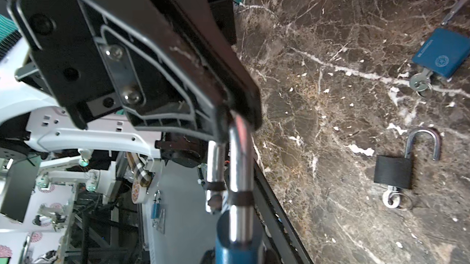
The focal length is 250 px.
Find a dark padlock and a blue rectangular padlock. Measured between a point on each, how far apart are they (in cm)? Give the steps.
Dark padlock: pixel (392, 169), depth ≈ 25.1 cm
Blue rectangular padlock: pixel (446, 47), depth ≈ 23.2 cm
Difference in the image plane ≈ 11.7 cm
Depth difference = 25.1 - 23.2 = 1.9 cm
Total distance = sqrt(difference in the image plane^2 + depth difference^2) = sqrt(11.7^2 + 1.9^2) = 11.9 cm
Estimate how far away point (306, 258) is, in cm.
32.1
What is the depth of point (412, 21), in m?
0.275
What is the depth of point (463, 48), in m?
0.222
